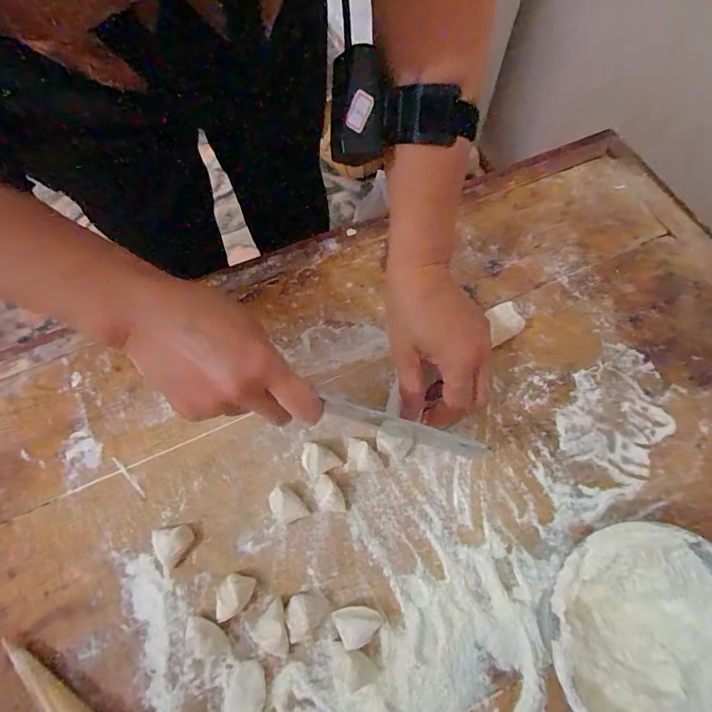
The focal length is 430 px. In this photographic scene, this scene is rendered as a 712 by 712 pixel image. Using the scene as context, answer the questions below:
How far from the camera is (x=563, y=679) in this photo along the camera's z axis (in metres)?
0.262

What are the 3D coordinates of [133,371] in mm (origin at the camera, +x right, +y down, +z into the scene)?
(-210, 14, 404)

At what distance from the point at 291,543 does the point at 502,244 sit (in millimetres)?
356

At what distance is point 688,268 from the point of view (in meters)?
0.436

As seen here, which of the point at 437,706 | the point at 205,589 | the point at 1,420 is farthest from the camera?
the point at 1,420

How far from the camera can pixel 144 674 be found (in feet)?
1.011

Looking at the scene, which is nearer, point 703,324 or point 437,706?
point 437,706

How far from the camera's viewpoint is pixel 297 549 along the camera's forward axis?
0.338 m

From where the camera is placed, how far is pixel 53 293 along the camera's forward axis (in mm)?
255

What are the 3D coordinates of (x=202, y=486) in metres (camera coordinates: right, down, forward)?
(-0.129, 0.110, 0.360)

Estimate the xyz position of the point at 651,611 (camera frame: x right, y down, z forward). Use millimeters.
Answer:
(208, 180, 300)

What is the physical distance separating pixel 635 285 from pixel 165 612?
0.511m

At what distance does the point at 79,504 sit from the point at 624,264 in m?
0.556

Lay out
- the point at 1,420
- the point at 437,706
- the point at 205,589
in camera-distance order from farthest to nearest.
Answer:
the point at 1,420, the point at 205,589, the point at 437,706

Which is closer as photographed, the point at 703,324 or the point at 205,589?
the point at 205,589

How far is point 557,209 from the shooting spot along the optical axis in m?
0.473

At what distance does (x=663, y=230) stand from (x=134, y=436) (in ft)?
1.873

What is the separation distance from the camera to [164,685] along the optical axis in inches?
12.02

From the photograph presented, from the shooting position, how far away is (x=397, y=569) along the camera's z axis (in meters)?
0.331

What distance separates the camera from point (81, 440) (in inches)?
14.96

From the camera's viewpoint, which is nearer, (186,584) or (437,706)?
(437,706)

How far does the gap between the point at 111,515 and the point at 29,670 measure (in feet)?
0.351

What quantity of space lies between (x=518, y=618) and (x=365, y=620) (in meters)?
0.112
